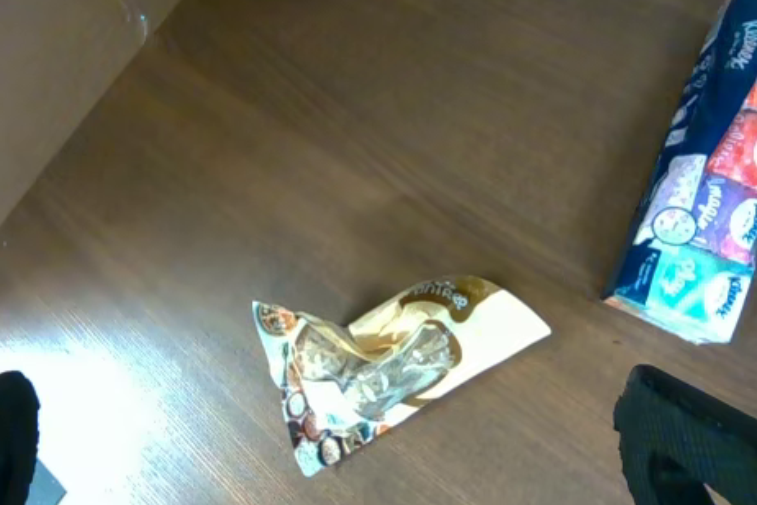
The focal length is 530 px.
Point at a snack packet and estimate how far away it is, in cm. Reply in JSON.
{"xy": [359, 374], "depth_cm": 39.2}
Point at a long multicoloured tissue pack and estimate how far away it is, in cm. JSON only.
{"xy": [680, 284], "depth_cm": 35.1}
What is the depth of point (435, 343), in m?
0.393
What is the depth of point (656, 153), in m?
0.435
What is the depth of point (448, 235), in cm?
45.3
